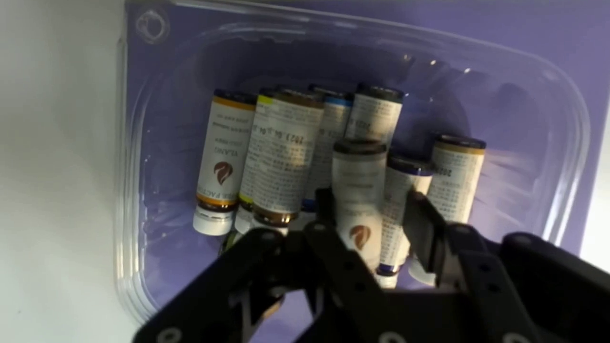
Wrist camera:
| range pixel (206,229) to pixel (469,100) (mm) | 156 |
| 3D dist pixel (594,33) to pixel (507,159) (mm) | 72 |
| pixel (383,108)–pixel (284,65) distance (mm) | 62 |
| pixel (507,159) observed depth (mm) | 188 |
